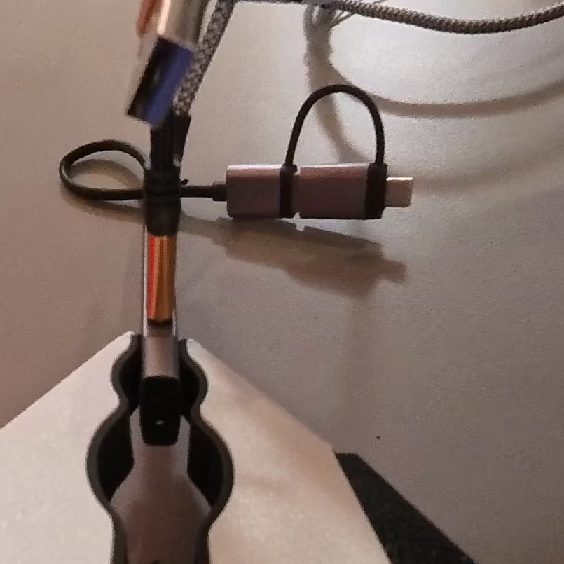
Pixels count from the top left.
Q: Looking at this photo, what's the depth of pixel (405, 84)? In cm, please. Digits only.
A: 23.1
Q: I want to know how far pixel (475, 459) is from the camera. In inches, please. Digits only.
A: 5.9
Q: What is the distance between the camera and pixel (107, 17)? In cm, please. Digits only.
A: 28.5
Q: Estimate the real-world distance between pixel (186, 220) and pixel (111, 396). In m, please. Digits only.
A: 0.113
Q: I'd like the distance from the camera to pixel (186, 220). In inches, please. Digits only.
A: 8.1
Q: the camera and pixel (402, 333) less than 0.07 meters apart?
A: No
